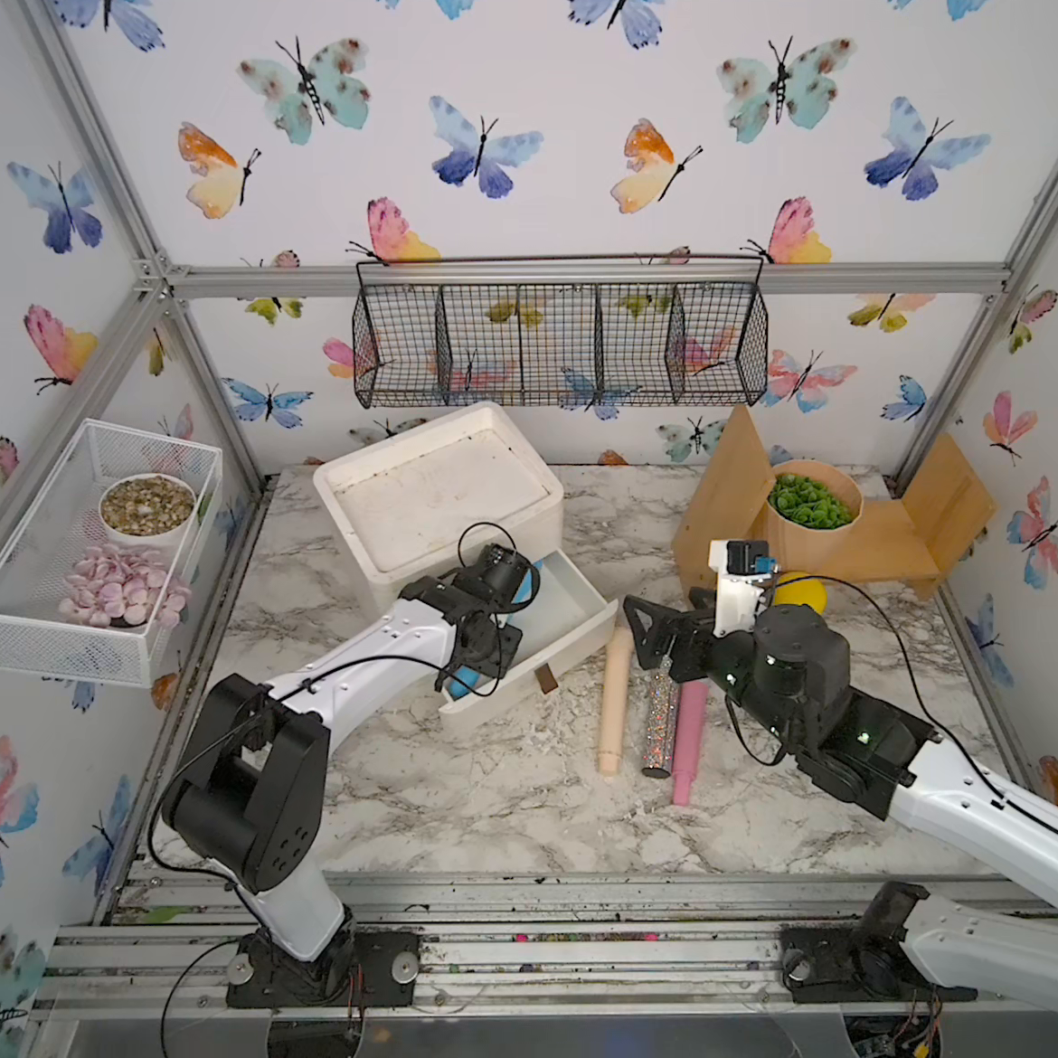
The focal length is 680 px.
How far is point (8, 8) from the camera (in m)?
0.701
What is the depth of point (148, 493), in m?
0.738
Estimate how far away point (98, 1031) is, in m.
0.727
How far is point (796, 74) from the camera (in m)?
0.790
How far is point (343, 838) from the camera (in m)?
0.847
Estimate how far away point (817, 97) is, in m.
0.808
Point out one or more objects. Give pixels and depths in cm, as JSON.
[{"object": "pink flower petals pile", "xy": [112, 585], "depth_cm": 63.7}, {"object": "white bowl of seeds", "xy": [138, 507], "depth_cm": 73.5}]
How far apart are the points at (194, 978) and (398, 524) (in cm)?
55.2
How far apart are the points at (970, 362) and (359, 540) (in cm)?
94.2
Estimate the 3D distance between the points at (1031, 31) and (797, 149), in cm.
25.3
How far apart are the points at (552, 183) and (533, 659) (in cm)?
61.7
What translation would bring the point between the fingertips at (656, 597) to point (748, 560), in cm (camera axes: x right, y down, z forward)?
6.4, -4.2, -12.0
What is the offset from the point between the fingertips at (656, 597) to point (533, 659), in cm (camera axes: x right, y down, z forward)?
-13.4, 8.4, 10.4
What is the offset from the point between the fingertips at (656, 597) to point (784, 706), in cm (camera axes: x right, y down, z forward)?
8.4, 8.2, -15.6
